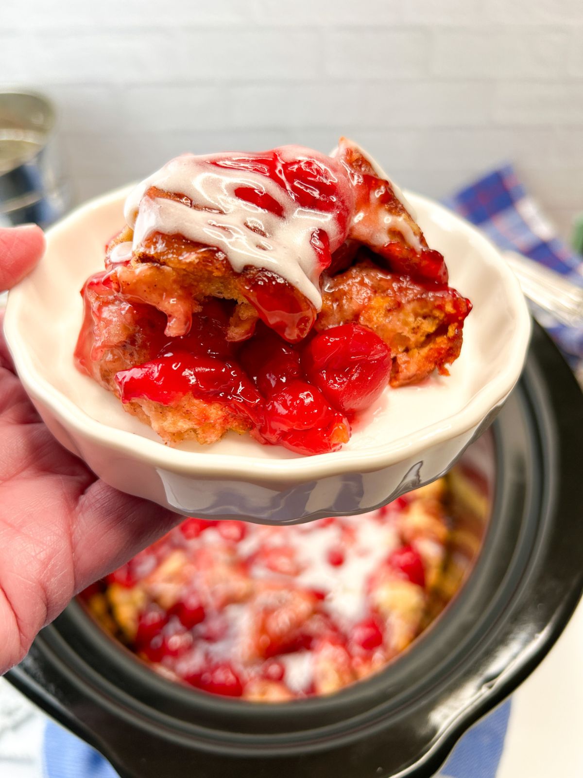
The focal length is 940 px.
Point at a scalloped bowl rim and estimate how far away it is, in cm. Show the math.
Pixel: (280, 466)
Opposite edges: (31, 396), (517, 380)
Apparent size = sqrt((517 - 31)^2 + (396 - 380)^2) = 486 px
Actual size: about 13.3 cm
Distance from the camera = focal length * actual size / apparent size = 940 * 13.3 / 486 = 25.7 cm
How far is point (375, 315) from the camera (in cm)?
28.3
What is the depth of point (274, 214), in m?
0.268
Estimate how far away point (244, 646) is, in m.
0.359
